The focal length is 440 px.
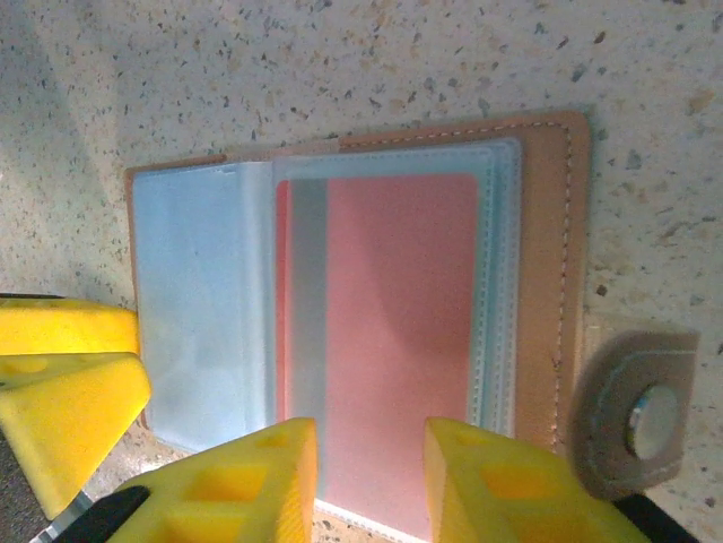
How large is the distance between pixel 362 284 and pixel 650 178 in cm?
6.7

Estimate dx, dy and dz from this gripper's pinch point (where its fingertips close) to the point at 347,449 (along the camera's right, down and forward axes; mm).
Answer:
(-6, 14, 31)

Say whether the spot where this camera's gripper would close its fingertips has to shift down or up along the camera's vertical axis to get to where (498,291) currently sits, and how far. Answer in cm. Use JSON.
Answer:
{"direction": "up", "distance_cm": 3.1}

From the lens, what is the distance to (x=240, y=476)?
0.071 meters

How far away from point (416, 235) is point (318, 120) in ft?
0.148

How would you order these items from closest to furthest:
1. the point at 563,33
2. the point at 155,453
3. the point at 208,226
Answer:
the point at 563,33 → the point at 208,226 → the point at 155,453

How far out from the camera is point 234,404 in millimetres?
148

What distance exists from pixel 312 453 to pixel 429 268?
0.161 ft

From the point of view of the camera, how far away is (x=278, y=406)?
13.7 centimetres

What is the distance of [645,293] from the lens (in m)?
0.085

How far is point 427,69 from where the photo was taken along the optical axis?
105mm

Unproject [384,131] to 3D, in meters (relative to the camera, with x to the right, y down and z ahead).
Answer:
(0.005, -0.037, 0.113)

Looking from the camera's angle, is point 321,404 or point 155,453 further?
point 155,453

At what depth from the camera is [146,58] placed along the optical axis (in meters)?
0.165

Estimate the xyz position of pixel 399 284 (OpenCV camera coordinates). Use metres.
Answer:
(0.009, 0.002, 0.111)

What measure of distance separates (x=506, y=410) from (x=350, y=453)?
47 mm

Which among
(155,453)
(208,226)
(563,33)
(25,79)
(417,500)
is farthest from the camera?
(25,79)

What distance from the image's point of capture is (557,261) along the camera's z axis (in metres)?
0.093

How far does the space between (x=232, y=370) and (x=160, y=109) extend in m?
0.099

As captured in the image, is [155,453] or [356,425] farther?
[155,453]

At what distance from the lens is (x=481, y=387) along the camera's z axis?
10.2 cm

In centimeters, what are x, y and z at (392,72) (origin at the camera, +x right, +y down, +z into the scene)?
(0.7, -5.1, 11.0)

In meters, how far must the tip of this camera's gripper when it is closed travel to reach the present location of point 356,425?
0.029

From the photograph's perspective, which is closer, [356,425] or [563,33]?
[563,33]

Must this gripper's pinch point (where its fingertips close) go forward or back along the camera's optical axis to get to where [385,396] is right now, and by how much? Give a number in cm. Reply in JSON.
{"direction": "forward", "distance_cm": 2.3}

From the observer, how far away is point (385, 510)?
119mm

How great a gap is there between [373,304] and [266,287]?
0.038m
